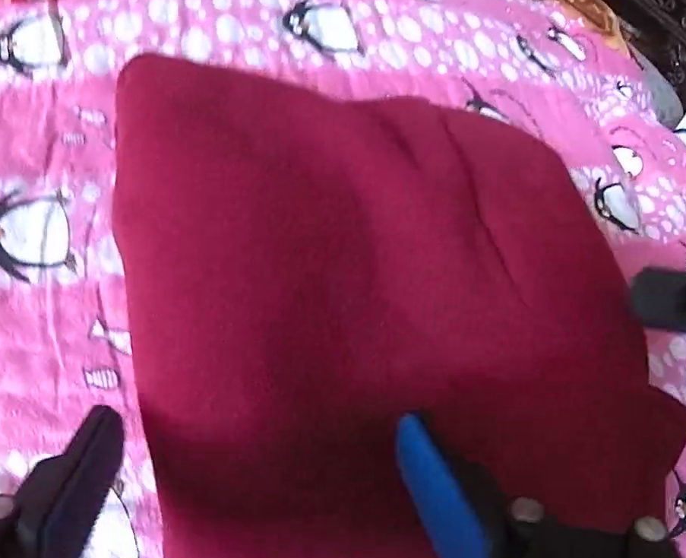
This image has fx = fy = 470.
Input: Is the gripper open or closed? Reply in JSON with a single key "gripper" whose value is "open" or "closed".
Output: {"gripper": "open"}
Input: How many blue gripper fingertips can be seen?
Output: There is one blue gripper fingertip.
Input: Estimate how far from the lens pixel <526, 122> is. Round it.
Output: Estimated at 31 centimetres.
Input: what is distance of the dark red garment seen at <355, 305> to the camera
Round it.
Output: Close to 13 centimetres.
Input: closer one? pixel <312, 391> / pixel <222, 166>
Output: It looks like pixel <312, 391> is nearer.
Input: Camera distance of pixel <431, 329>? Round it.
Output: Roughly 14 centimetres.
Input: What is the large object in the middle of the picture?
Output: a folded dark red cloth
